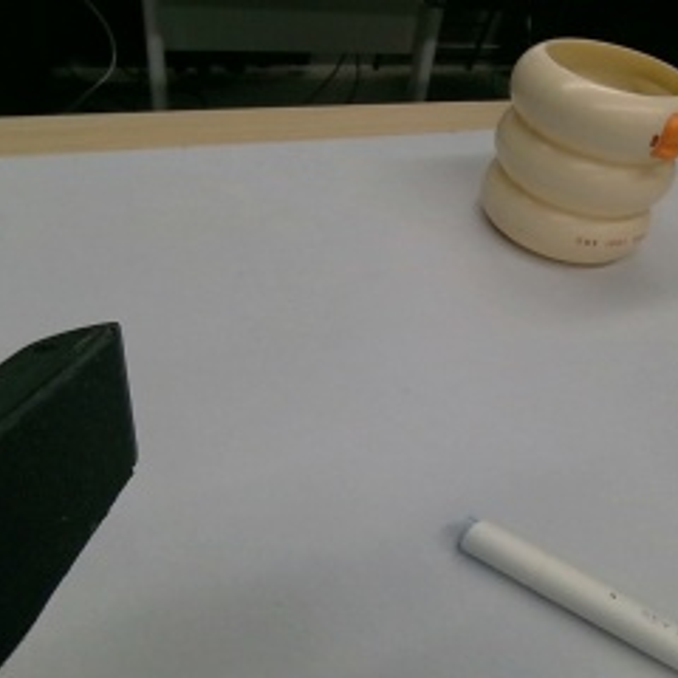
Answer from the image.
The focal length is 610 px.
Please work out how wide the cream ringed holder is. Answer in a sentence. The span of the cream ringed holder from edge to edge is 9.8 centimetres.
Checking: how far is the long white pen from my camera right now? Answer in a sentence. The distance between the camera and the long white pen comes out to 19.5 centimetres.
